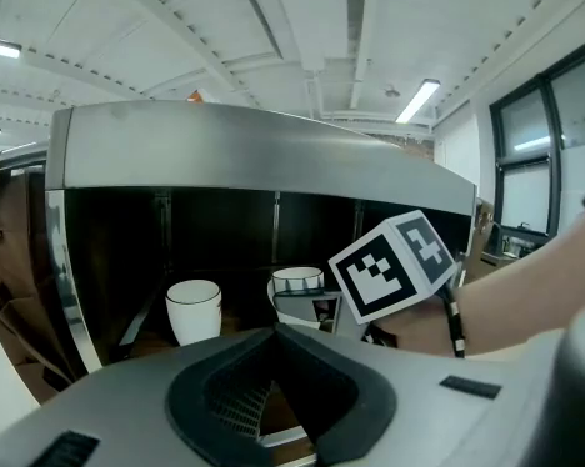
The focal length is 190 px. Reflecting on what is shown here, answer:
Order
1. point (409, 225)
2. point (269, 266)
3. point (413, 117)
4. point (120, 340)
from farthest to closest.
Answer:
point (413, 117)
point (269, 266)
point (120, 340)
point (409, 225)

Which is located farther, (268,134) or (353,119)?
(353,119)

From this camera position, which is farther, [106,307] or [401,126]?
[401,126]

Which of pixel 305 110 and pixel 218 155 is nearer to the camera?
pixel 218 155

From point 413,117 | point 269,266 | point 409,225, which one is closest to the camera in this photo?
point 409,225

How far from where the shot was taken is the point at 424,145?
329.2cm

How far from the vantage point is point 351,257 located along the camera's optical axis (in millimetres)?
158

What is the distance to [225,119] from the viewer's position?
5.70 inches

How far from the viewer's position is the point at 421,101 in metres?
2.000

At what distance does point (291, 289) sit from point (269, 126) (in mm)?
192

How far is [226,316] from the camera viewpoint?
0.330 m

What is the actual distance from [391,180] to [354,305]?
172mm

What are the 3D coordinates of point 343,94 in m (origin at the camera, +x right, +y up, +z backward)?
(0.836, 2.180, -2.562)

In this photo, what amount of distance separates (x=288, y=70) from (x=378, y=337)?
121.24 inches

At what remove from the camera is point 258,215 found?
2.050 ft

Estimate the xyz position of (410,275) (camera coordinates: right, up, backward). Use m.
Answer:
(0.085, -0.030, -0.125)

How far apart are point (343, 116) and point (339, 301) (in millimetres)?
3749

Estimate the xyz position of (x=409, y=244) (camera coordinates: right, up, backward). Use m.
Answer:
(0.087, -0.008, -0.131)

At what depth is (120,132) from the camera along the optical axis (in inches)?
4.37

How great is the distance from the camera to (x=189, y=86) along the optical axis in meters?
2.265

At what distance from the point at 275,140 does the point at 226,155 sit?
0.048 m

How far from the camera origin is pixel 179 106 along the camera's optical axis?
0.416ft

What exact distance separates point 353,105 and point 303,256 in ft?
10.568
